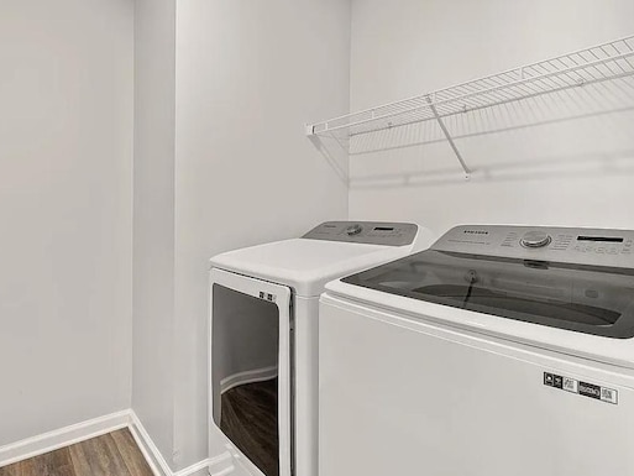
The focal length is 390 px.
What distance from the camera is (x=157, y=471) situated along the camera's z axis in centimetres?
177

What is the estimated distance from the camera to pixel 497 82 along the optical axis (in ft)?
5.20

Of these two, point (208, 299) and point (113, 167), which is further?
point (113, 167)

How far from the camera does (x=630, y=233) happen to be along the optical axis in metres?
1.20

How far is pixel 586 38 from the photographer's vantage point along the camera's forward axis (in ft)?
4.49

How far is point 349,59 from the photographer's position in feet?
7.34

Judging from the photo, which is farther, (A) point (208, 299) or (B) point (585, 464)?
(A) point (208, 299)

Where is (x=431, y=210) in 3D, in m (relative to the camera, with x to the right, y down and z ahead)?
(0.53, -0.13, 1.85)

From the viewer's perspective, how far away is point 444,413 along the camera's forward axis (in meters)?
0.85

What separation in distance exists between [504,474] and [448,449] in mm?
113

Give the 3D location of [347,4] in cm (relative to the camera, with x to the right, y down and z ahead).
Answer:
(17, -131, 222)

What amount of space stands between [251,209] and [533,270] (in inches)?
46.4

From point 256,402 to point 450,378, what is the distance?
0.83 metres

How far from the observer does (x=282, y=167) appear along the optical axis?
1969 mm

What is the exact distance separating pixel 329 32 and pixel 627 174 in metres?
1.54

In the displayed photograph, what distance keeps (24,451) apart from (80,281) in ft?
2.76

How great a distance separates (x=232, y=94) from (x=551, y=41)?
127cm

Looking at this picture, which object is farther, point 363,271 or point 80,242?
point 80,242

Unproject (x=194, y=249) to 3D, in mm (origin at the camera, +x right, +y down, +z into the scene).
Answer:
(-531, 48, 1683)

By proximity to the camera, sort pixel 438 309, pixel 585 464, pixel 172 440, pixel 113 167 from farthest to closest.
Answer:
pixel 113 167
pixel 172 440
pixel 438 309
pixel 585 464

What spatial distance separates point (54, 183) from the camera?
6.12 ft

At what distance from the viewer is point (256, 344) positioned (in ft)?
4.71

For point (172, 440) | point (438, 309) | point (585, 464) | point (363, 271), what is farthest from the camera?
point (172, 440)
